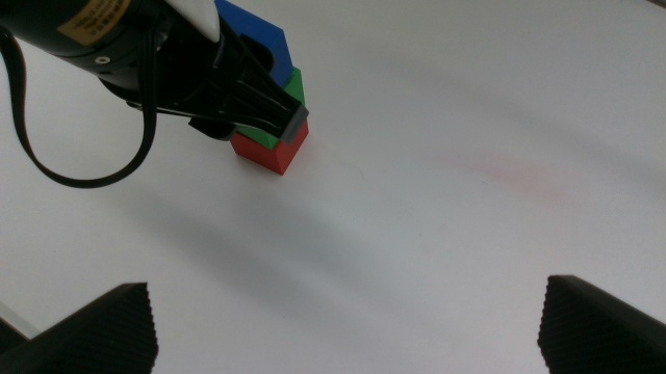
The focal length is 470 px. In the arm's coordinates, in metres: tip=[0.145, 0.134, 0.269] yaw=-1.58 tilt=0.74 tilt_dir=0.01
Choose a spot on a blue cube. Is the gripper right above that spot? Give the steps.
Blue cube: at (273, 37)
Going straight down, the gripper lands at: (345, 356)
Error right in the picture: about -0.048 m
Error up in the picture: about 0.184 m
Picture right, in the arm's axes = (cos(yaw), sin(yaw)) = (cos(-1.58), sin(-1.58)) = (-0.009, -1.000)
Picture up, in the arm's axes = (-sin(yaw), cos(yaw)) = (1.000, -0.009)
Move = error right * picture right + error up * picture up = -0.048 * (-0.009, -1.000) + 0.184 * (1.000, -0.009) = (0.184, 0.046) m
New position = tip + move = (0.145, 0.134) + (0.184, 0.046) = (0.329, 0.180) m
Distance to move = sqrt(0.184^2 + 0.046^2) = 0.190 m
Lined up (within 0.02 m)? 0.190 >= 0.02, so no
